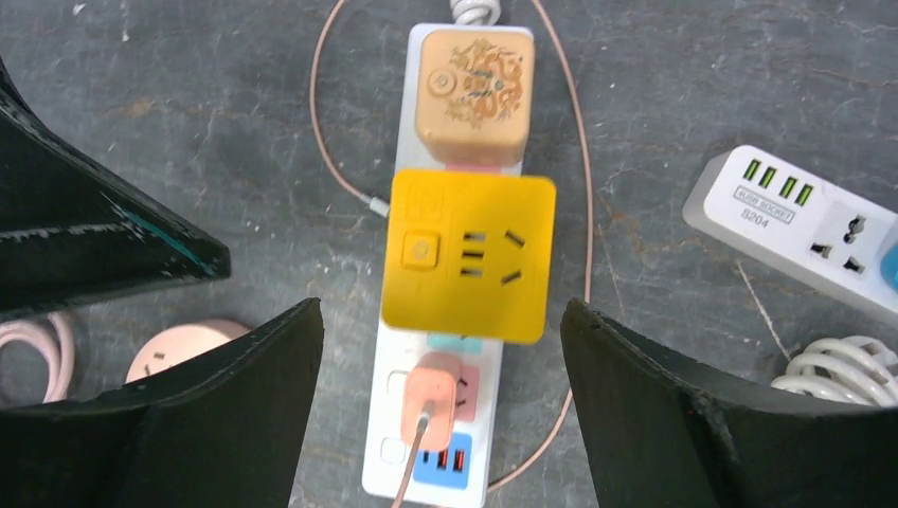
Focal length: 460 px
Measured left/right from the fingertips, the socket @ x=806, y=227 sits 8in right.
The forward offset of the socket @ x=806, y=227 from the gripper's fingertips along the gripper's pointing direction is 4in.
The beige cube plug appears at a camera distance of 9in.
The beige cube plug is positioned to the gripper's right.
